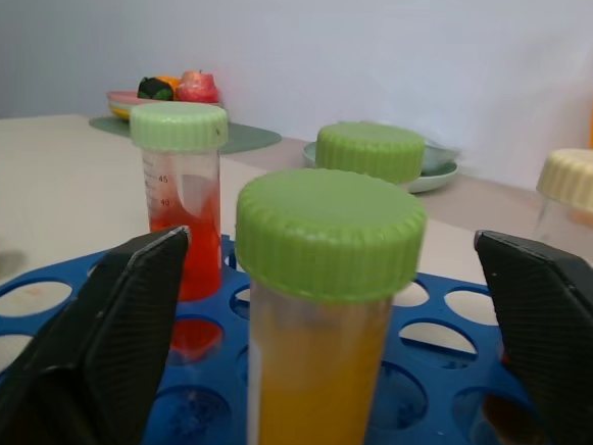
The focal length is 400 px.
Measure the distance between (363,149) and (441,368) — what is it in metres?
0.079

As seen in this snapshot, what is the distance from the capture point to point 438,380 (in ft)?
0.426

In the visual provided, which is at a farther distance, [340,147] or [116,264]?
[340,147]

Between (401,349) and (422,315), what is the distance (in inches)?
0.85

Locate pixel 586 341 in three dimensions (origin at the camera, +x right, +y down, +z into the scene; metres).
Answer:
(0.044, 0.018, 0.061)

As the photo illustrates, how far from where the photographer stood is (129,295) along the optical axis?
65 millimetres

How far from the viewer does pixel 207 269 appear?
0.536 feet

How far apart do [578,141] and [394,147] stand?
1.518 ft

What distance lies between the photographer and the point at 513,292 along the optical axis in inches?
3.21

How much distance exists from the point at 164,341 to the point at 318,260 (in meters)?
0.040

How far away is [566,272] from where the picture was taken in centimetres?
6.9

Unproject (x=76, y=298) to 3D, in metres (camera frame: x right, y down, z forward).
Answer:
(-0.035, 0.012, 0.063)

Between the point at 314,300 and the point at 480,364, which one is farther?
the point at 480,364

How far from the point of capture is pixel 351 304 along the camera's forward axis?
0.061 metres

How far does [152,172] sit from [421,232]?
0.376ft

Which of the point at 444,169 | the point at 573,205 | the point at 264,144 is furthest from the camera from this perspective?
the point at 264,144

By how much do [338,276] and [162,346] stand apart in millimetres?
41

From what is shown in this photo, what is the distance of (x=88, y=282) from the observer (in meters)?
0.065

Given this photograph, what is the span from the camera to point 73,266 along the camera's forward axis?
0.176 metres

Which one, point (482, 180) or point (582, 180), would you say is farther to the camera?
point (482, 180)

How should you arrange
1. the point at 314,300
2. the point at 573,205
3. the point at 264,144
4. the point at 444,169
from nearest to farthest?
the point at 314,300 → the point at 573,205 → the point at 444,169 → the point at 264,144

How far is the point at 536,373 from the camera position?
0.073 m

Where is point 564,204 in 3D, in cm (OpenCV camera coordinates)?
(7.3, -0.5, 10.9)
